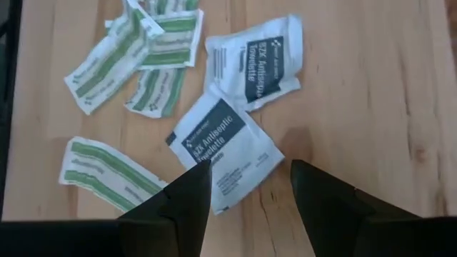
Q1. Along the image's horizontal, which way should someone push the white sachet at 218,135 to move it toward the long white-and-green packet at 98,170, right or left?
A1. left

Q2. If the image is given a quarter turn clockwise, would the long white-and-green packet at 98,170 end up above or below the white sachet at 218,135?
A2. above

